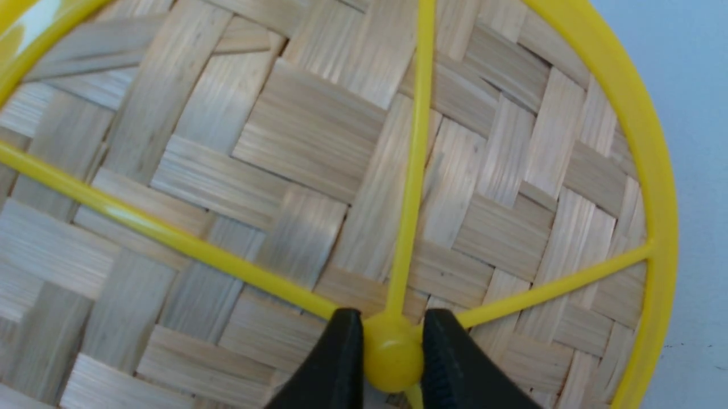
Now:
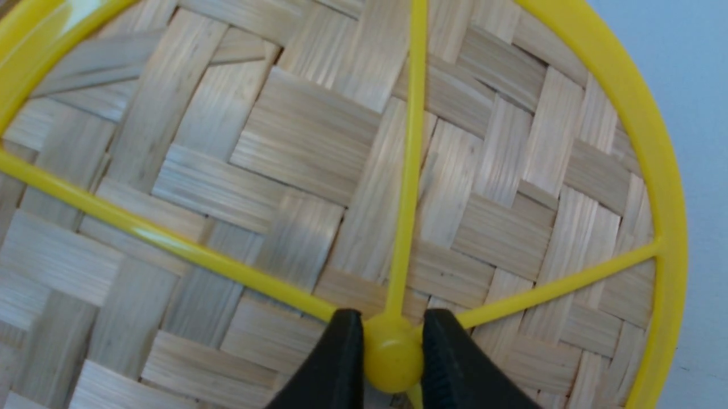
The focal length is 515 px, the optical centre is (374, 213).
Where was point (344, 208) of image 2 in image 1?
[348, 205]
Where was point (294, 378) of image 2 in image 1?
on the gripper
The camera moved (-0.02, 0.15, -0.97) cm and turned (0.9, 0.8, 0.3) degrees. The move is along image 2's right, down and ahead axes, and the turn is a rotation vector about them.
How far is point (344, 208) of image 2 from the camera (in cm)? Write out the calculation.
Match in image 1: (348, 205)
Lens distortion: small
Without the rotation = (348, 205) rotated by (-0.9, -0.8, -0.3) degrees = (341, 213)
Parallax in y = 213 - 208 = 5 px, too small to triangulate
Depth by eye: about 13.3 cm
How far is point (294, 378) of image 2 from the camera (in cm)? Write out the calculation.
Match in image 1: it moves with the camera, so can't triangulate
Depth by eye: about 8.6 cm
